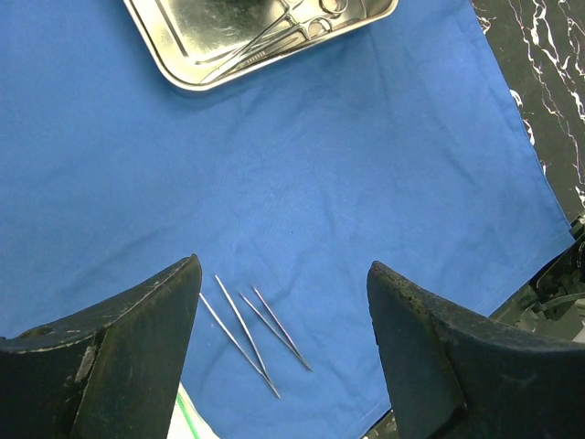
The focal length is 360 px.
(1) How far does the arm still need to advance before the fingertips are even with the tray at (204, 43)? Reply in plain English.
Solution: In the pointing direction, the distance still to close between the jaws and the tray is 246 mm.
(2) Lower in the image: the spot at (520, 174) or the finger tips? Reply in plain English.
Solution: The finger tips are lower in the image.
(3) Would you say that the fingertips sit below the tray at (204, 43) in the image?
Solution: Yes.
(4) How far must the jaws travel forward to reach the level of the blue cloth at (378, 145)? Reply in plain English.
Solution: For the fingertips to be even with the blue cloth, the arm must advance 224 mm.
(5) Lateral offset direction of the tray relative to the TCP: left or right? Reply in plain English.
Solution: From the hand's current position, the tray is to the left.
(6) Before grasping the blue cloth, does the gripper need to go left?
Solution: No
